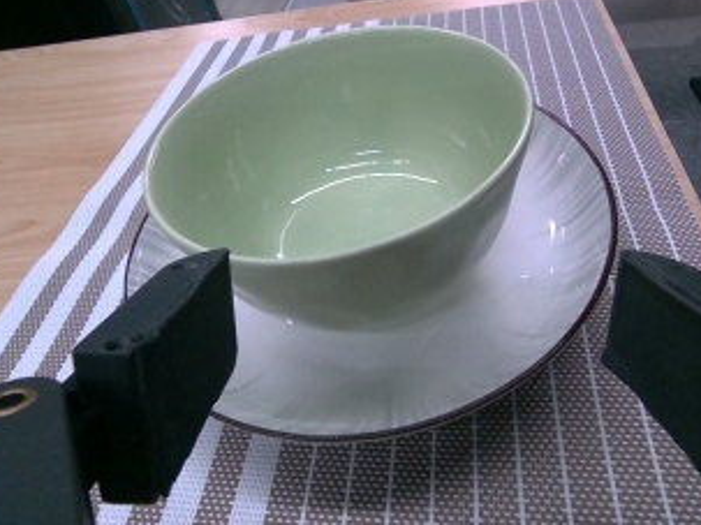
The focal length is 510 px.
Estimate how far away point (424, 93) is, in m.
0.199
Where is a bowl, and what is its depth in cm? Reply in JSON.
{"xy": [336, 160], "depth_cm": 21.9}
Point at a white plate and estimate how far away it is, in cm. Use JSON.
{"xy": [325, 385], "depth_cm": 17.0}
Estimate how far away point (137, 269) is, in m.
0.191
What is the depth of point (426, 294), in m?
0.151
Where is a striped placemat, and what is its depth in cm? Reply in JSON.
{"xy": [563, 456], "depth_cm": 15.0}
